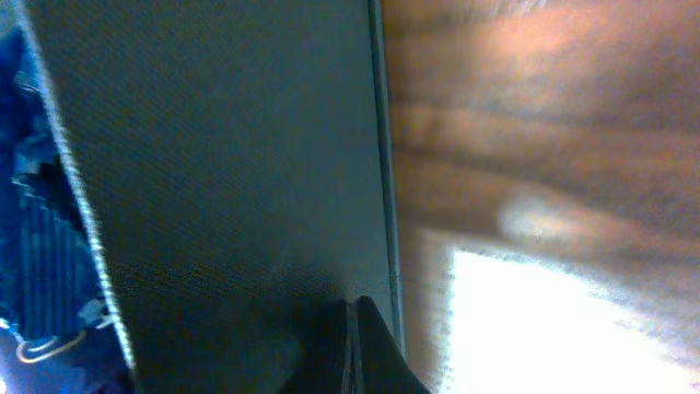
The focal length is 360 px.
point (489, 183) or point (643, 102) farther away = Point (489, 183).
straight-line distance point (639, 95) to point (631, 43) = 0.4 in.
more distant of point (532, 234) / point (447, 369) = Point (447, 369).
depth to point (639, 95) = 2.8 in.
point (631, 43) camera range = 2.8 in.
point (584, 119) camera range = 3.1 in.
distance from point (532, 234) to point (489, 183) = 0.7 in.
